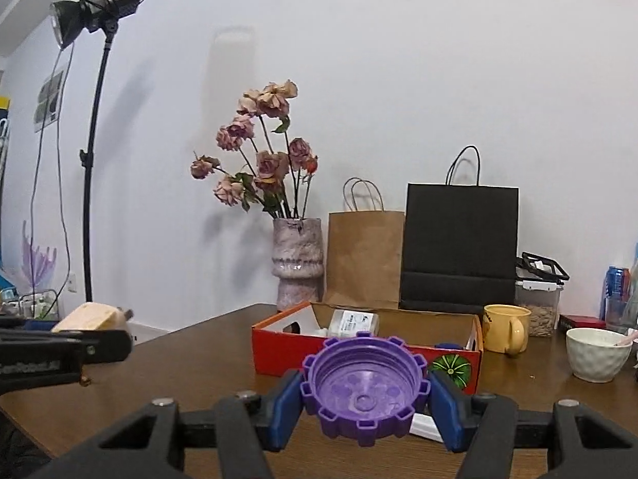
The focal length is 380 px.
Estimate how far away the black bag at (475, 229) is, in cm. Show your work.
Physical span ≈ 25.3 cm
Endpoints: (404, 226), (517, 232)
Span in pixels = √((517 − 404)² + (232 − 226)²) = 113 px
Distance = focal length × physical span / span in pixels = 380 × 25.3 / 113 = 85.1 cm
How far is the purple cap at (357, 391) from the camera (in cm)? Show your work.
Physical span ≈ 4.3 cm
Endpoints: (301, 397), (427, 384)
Span in pixels = √((427 − 301)² + (397 − 384)²) = 127 px
Distance = focal length × physical span / span in pixels = 380 × 4.3 / 127 = 12.9 cm
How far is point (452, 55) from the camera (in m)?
0.860
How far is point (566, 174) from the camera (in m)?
0.826
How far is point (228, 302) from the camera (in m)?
1.166
